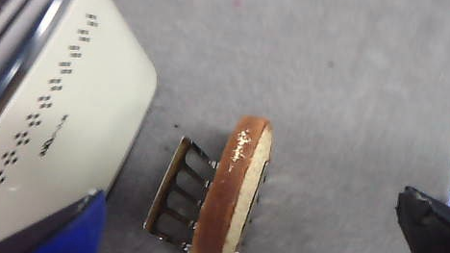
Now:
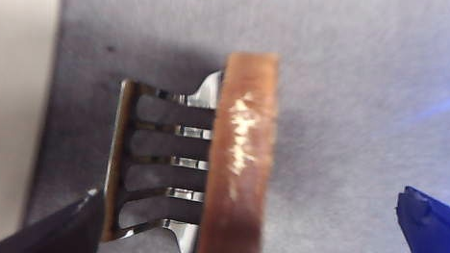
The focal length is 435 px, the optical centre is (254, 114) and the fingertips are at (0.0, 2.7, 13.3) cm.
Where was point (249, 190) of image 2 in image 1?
[238, 169]
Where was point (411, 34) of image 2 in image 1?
[371, 147]
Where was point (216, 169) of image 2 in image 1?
[224, 158]
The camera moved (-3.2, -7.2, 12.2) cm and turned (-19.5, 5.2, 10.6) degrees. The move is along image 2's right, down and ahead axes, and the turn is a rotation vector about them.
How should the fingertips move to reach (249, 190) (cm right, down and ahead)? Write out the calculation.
Match in image 1: (238, 169)
Lens distortion: small
Without the rotation = (238, 169) rotated by (19.5, -5.2, -10.6) degrees = (194, 26)
Parallax in y = 26 - 190 = -164 px
Pixels from centre = 26 - 114 = -88 px
Depth = (focal length * move down - pixels from centre * move ahead) / parallax = (435 * (-7.2) - (-88) * 12.2) / (-164) = (-3132 - (-1073.6)) / (-164) = -2058.4 / (-164) = 12.6 cm
Right of the camera = (x - centre x) * depth / focal length = (249 - 254) * 12.6 / 435 = -0.1 cm
Down from the camera = (y - centre y) * depth / focal length = (190 - 114) * 12.6 / 435 = 2.2 cm
From the fingertips = (right, down, depth) - fingertips = (-0.1, 2.2, 12.6) - (0.0, 2.7, 13.3) = (-0.1, -0.5, -0.7) cm
Is that point where the fingertips would close? yes
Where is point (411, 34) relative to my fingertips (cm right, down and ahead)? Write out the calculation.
Match in image 1: (371, 147)
Lens distortion: small
Without the rotation = (371, 147) rotated by (19.5, -5.2, -10.6) degrees = (323, -22)
Parallax in x = 323 - 411 = -88 px
Pixels from centre = 323 - 254 = 69 px
Depth = (focal length * move right - pixels from centre * move ahead) / parallax = (435 * (-3.2) - 69 * 12.2) / (-88) = (-1392 - 841.8) / (-88) = -2233.8 / (-88) = 25.4 cm
Right of the camera = (x - centre x) * depth / focal length = (411 - 254) * 25.4 / 435 = 9.2 cm
Down from the camera = (y - centre y) * depth / focal length = (34 - 114) * 25.4 / 435 = -4.7 cm
From the fingertips = (right, down, depth) - fingertips = (9.2, -4.7, 25.4) - (0.0, 2.7, 13.3) = (9.2, -7.4, 12.1) cm
Is that point where the fingertips would close? no
